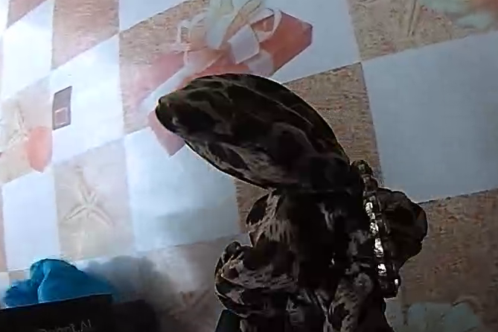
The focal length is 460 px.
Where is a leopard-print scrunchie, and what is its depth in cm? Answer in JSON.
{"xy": [304, 292], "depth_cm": 10.3}
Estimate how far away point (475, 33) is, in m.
0.17
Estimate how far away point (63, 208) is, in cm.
25.0
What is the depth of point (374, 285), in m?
0.10
